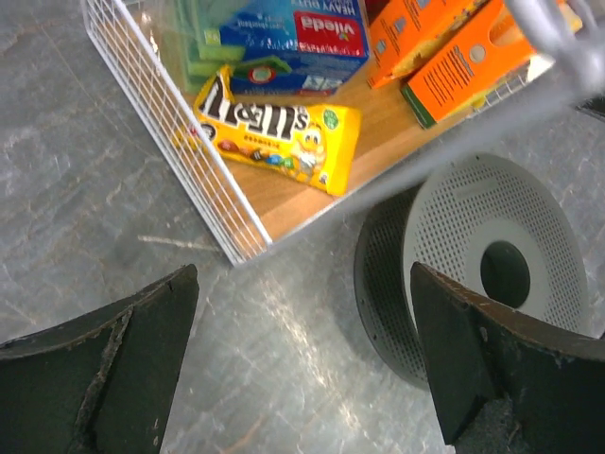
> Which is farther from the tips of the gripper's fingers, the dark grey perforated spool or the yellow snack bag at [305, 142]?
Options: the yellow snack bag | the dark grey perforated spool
the dark grey perforated spool
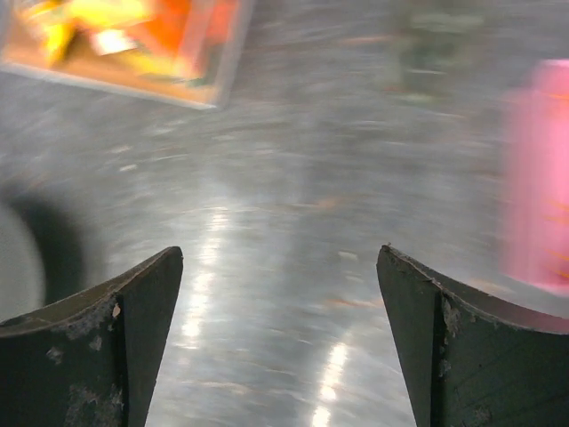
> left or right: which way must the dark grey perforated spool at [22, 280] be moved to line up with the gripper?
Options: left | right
right
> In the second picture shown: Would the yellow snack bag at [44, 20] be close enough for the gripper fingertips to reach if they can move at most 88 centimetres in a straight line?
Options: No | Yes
Yes
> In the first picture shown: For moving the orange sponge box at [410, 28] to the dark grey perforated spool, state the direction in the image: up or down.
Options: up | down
down
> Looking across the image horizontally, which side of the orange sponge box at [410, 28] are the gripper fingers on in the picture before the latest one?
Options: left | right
left
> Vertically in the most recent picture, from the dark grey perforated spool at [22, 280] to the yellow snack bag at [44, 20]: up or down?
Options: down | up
up
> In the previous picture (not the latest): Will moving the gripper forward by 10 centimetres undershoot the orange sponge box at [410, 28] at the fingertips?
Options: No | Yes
Yes
